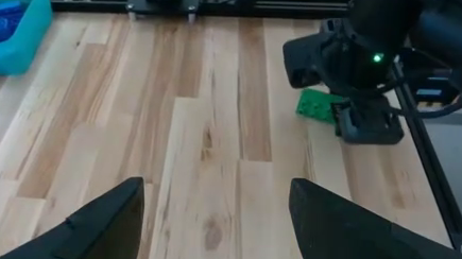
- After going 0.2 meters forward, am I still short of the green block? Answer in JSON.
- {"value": true}
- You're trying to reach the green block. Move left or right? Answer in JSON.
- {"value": "right"}
